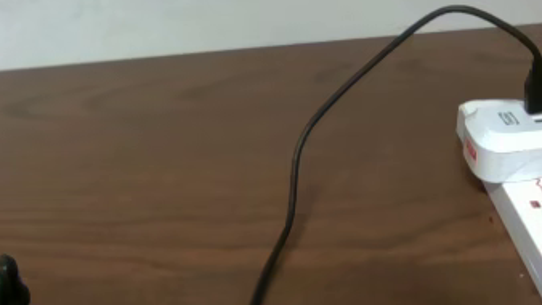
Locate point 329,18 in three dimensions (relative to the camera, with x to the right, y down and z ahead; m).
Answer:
(0.067, -0.154, 0.590)

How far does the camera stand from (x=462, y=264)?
312mm

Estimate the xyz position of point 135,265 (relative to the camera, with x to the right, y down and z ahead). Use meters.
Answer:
(-0.088, 0.073, 0.345)

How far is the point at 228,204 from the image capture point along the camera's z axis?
1.257 ft

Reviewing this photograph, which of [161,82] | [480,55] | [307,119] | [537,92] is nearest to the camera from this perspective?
[537,92]

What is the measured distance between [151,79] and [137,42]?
0.07 metres

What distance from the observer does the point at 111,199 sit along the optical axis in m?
0.41

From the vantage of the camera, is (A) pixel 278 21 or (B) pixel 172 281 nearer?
(B) pixel 172 281

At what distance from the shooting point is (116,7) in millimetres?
587

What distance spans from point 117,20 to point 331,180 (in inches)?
13.67

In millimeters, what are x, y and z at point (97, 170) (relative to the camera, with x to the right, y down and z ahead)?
(-145, 15, 439)

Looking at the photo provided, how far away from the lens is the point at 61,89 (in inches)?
22.70

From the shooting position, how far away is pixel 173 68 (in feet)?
1.92

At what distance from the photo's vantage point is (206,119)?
487 millimetres

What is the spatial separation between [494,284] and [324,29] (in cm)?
37.7

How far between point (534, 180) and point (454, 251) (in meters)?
0.07

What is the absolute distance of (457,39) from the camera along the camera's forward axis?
562mm

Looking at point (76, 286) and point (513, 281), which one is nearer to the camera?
point (513, 281)

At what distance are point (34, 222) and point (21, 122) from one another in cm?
17.1

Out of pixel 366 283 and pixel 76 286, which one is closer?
pixel 366 283

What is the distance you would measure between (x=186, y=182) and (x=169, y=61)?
238mm

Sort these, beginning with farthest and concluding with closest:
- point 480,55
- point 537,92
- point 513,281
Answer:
point 480,55
point 537,92
point 513,281

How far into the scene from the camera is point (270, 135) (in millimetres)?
451
